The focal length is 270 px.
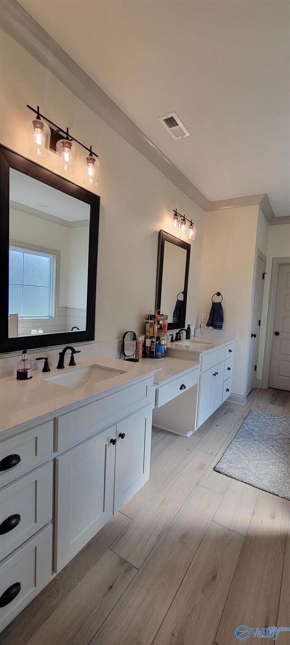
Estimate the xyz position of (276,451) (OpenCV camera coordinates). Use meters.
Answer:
(1.18, 1.16, 2.44)

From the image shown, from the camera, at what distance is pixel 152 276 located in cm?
263

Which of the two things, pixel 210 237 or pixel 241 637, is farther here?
pixel 210 237

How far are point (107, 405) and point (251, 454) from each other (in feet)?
5.52

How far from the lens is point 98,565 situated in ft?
4.42

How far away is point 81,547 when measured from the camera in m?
1.30

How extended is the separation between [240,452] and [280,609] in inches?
48.3

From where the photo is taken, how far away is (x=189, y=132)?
214 centimetres

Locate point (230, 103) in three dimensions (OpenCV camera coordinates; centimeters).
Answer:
(58, -148, 183)

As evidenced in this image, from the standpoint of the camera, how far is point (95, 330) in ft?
6.50

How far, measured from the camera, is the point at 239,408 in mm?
3420

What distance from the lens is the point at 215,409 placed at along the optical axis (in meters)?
3.07

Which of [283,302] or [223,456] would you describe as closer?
[223,456]

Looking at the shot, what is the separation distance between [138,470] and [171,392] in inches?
22.1

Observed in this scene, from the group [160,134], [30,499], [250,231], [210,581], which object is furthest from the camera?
[250,231]

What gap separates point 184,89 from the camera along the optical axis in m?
1.72

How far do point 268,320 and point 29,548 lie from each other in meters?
4.04

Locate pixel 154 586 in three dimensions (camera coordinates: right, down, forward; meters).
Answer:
(0.04, 1.23, 1.26)

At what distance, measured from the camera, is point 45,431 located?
104 cm

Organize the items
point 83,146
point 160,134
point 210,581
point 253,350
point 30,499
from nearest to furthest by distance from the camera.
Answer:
point 30,499
point 210,581
point 83,146
point 160,134
point 253,350

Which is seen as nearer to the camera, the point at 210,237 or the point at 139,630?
the point at 139,630

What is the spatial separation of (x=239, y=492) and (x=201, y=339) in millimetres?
1756

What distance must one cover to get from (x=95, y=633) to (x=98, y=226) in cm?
208
